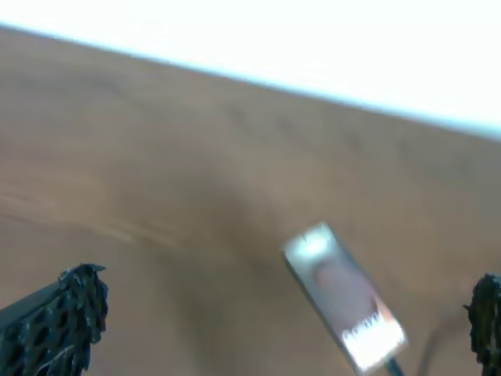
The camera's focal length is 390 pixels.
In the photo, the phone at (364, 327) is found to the right of the gripper.
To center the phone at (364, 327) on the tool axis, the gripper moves 0.085 metres to the right and 0.290 metres down.
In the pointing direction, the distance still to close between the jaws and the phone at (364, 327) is 0.241 metres.
